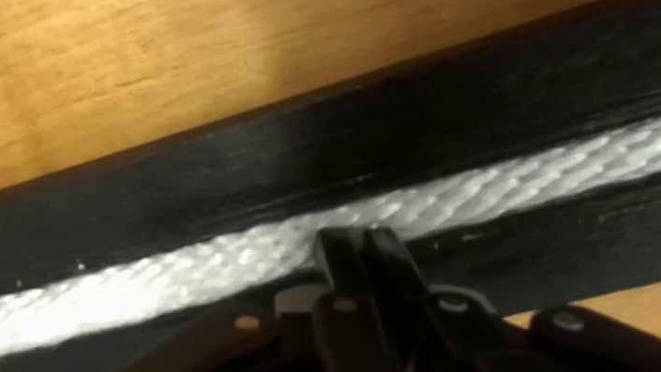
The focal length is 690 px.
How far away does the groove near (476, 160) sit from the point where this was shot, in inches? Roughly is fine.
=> 7 inches, roughly.
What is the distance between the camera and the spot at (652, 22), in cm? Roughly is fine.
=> Roughly 16 centimetres.
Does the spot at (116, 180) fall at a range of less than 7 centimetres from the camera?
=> No.
